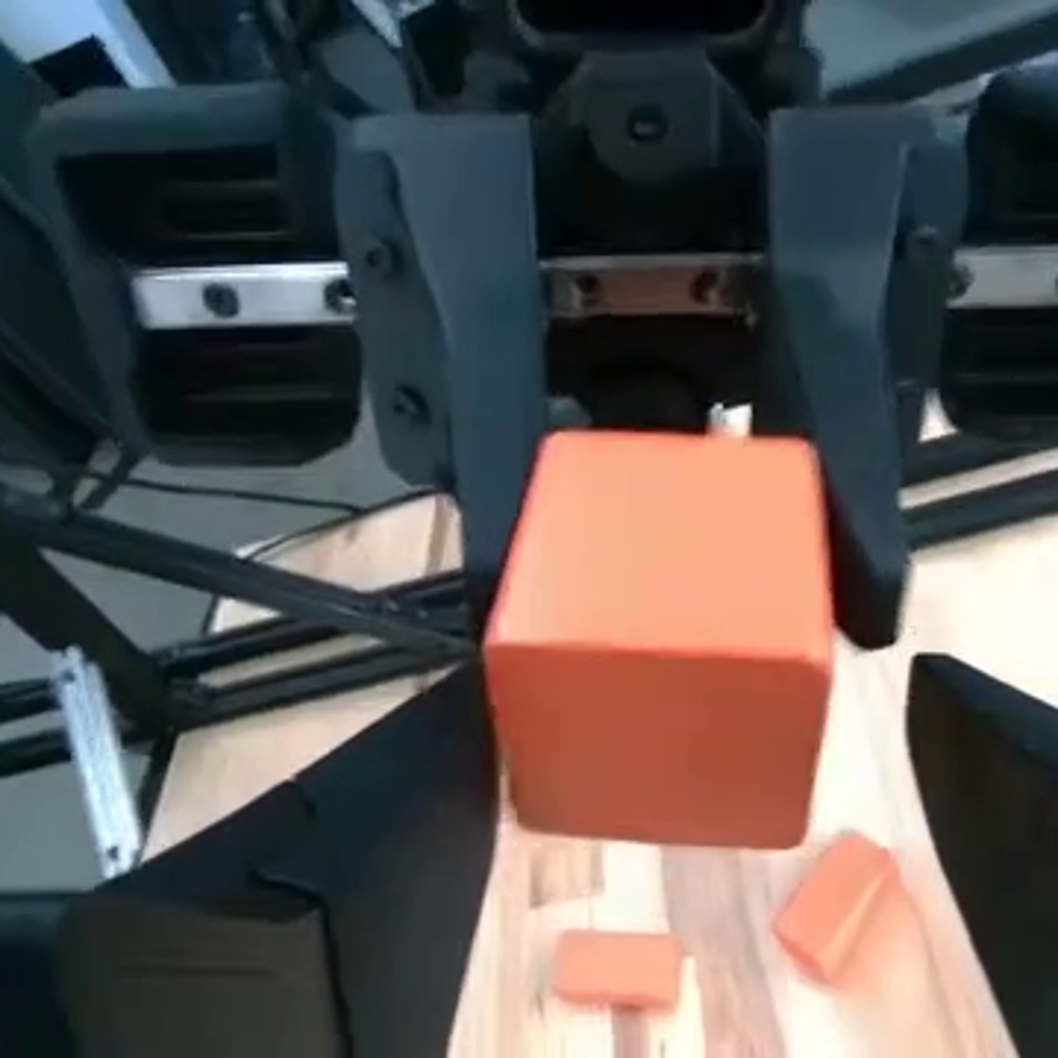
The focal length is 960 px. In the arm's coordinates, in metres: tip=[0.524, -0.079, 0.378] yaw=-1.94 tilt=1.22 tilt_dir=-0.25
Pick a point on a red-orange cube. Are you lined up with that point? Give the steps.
Red-orange cube: pixel (659, 630)
Where the gripper would land if lowered straight down: (720, 694)
Gap right in the image: about 0.000 m
Gap up in the image: about -0.013 m (measured in the arm's xy plane; from this camera angle, the point appears above the landing spot)
Image right, in the arm's axes = (cos(yaw), sin(yaw)) = (cos(-1.94), sin(-1.94)) = (-0.361, -0.933)
Image up, in the arm's axes = (-sin(yaw), cos(yaw)) = (0.933, -0.361)
Move = gap right * image right + gap up * image up = 0.000 * (-0.361, -0.933) + (-0.013) * (0.933, -0.361) = (-0.012, 0.005) m
New position = tip + move = (0.524, -0.079) + (-0.012, 0.005) = (0.512, -0.074) m
Distance to move = sqrt((-0.012)^2 + 0.005^2) = 0.013 m
Lined up (within 0.02 m)? 0.013 < 0.02, so yes
